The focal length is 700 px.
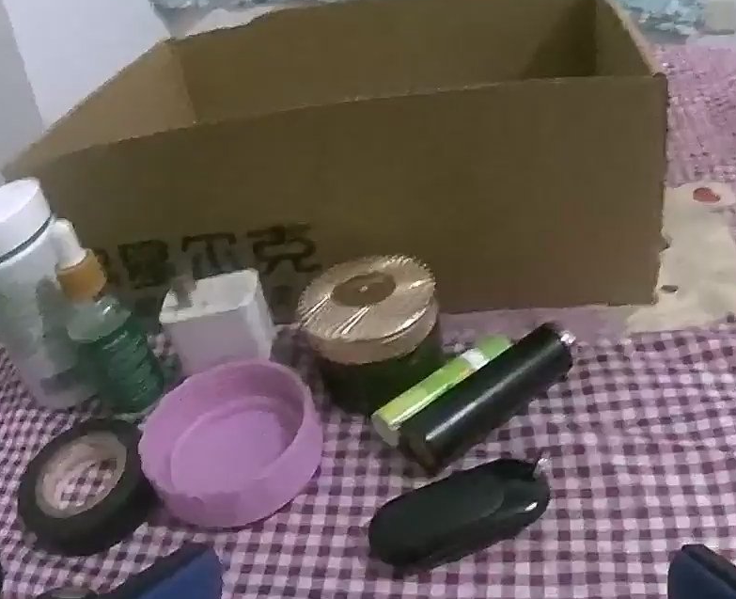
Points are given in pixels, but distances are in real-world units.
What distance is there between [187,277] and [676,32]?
55.51 inches

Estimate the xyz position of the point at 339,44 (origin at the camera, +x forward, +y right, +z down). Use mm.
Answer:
(470, -23, -179)

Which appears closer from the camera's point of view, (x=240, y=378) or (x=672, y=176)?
(x=240, y=378)

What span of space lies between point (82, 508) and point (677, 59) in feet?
1.908

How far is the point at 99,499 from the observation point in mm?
304

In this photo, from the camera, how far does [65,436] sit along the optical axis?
34.6 centimetres

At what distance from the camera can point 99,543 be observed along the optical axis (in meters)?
0.292

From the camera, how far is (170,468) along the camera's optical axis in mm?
304

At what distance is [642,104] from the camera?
25.2 centimetres

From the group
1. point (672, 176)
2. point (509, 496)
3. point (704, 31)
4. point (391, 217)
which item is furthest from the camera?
point (704, 31)

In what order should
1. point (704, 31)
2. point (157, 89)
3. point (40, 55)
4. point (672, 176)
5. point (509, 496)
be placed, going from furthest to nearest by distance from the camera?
point (704, 31) > point (40, 55) > point (157, 89) > point (672, 176) > point (509, 496)

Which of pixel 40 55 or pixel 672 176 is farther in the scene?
pixel 40 55

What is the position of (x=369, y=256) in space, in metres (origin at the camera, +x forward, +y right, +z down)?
(0.315, 0.001, -0.020)

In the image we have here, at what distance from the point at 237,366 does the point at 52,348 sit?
0.110m

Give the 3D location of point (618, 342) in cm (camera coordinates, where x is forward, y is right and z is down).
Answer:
(30.1, 11.2, 1.8)

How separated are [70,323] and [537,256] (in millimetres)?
223

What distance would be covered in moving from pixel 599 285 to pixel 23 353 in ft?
0.970

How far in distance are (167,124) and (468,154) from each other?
281mm

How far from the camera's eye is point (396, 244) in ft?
1.017

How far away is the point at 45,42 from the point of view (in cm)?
107.3

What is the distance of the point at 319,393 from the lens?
0.328 m

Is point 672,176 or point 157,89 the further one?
point 157,89

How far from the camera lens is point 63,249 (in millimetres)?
315
